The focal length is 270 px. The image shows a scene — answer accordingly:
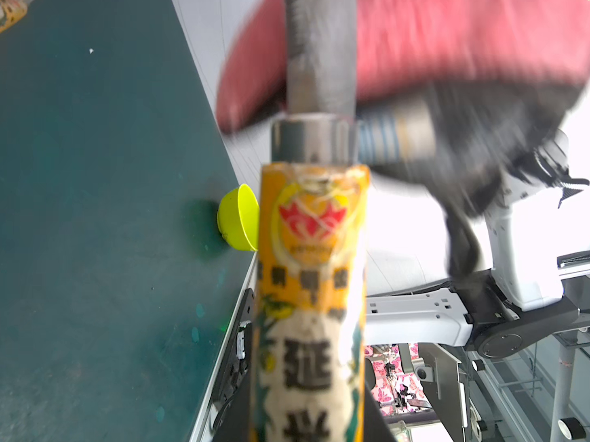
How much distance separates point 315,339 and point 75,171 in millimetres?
252

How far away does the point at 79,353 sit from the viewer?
19.8 centimetres

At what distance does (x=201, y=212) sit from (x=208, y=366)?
0.19 meters

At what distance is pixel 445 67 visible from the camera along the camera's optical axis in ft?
0.24

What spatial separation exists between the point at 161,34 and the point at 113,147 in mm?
233

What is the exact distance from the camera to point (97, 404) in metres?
0.20

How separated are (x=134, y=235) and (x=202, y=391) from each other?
0.19m

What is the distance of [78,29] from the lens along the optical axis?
249 mm

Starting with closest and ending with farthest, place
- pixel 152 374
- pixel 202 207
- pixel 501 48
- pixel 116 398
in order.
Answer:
pixel 501 48 → pixel 116 398 → pixel 152 374 → pixel 202 207

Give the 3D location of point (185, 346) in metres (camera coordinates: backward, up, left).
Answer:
(-0.309, -0.131, 0.121)

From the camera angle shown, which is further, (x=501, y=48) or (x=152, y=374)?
(x=152, y=374)

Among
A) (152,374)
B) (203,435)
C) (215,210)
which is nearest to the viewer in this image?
(152,374)

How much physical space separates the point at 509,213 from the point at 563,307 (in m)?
0.13

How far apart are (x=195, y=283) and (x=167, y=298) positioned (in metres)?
0.06

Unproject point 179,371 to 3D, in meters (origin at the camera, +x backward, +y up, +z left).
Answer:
(-0.291, -0.146, 0.120)

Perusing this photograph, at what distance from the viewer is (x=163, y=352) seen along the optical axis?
276mm

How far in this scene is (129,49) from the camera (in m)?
0.32

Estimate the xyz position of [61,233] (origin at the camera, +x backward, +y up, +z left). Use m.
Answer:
(-0.201, -0.008, 0.169)

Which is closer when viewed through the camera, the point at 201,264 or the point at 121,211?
the point at 121,211

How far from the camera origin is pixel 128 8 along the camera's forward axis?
330 millimetres

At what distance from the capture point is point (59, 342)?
0.19m

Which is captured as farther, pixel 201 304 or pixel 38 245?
pixel 201 304

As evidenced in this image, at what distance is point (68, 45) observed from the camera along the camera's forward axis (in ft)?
0.77
